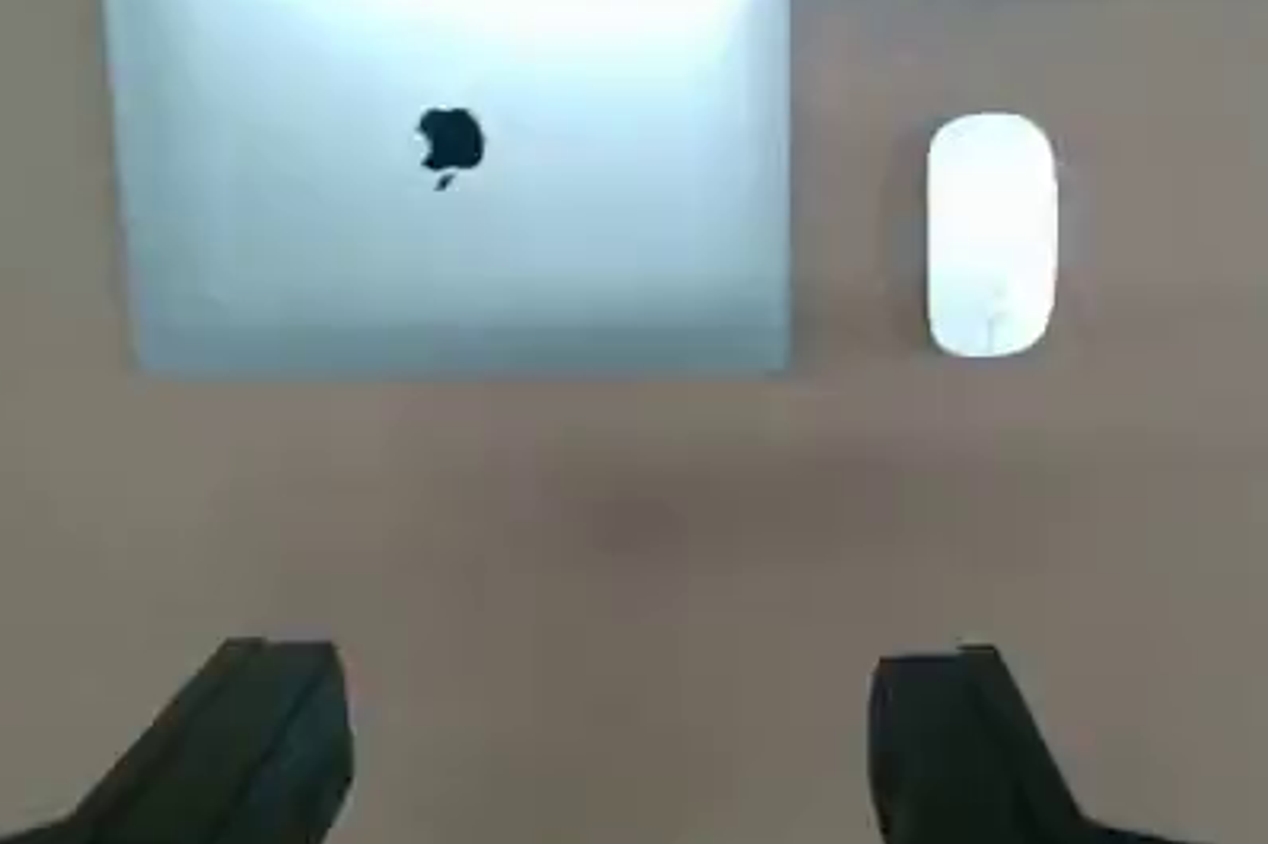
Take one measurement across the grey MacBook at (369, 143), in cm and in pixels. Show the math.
Physical span ≈ 30.4 cm
Opposite edges: (118, 147), (787, 138)
Span in the image = √((787 - 118)² + (147 - 138)²) = 669 px
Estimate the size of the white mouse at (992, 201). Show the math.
Physical span ≈ 11.1 cm
Opposite edges: (992, 116), (992, 355)
Span in the image = 355 - 116 = 239 px
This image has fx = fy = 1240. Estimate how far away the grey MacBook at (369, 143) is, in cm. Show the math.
Depth = focal length · physical span / span in the image = 1240 · 30.4 / 669 = 56.3 cm
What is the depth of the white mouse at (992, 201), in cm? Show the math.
Depth = focal length · physical span / span in the image = 1240 · 11.1 / 239 = 57.6 cm
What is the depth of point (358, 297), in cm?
57.0
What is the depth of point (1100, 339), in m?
0.585
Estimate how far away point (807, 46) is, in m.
0.562
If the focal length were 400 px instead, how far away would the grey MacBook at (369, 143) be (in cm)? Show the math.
Depth = focal length · physical span / span in the image = 400 · 30.4 / 669 = 18.2 cm
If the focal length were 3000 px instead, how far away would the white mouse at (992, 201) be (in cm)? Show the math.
Depth = focal length · physical span / span in the image = 3000 · 11.1 / 239 = 139.3 cm
